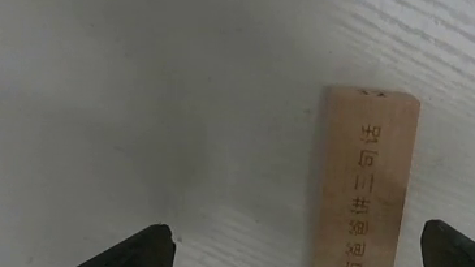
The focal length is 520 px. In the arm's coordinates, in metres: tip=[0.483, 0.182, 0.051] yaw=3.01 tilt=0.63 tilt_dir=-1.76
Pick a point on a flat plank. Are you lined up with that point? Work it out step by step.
Flat plank: pixel (365, 209)
Where the gripper would land if it went straight down: (296, 213)
Gap right in the image ≈ 0.020 m
Gap up in the image ≈ 0.006 m
Image right, in the arm's axes = (cos(yaw), sin(yaw)) = (cos(3.01), sin(3.01)) = (-0.991, 0.131)
Image up, in the arm's axes = (-sin(yaw), cos(yaw)) = (-0.131, -0.991)
Move = gap right × image right + gap up × image up = 0.020 × (-0.991, 0.131) + 0.006 × (-0.131, -0.991) = (-0.021, -0.003) m
New position = tip + move = (0.483, 0.182) + (-0.021, -0.003) = (0.462, 0.179) m
Length of the move = √((-0.021)² + (-0.003)²) = 0.021 m
Lined up (within 0.02 m)? 0.021 ≥ 0.02, so no
